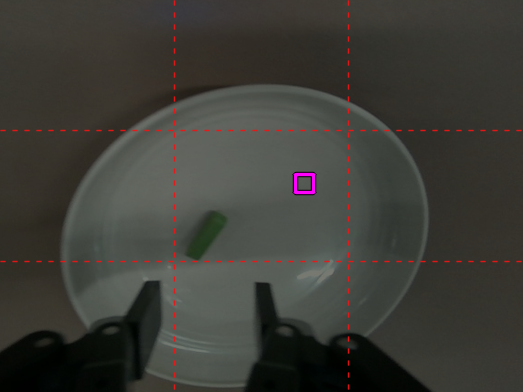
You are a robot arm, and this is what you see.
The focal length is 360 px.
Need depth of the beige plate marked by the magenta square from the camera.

20.0 cm

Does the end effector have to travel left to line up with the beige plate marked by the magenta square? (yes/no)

No

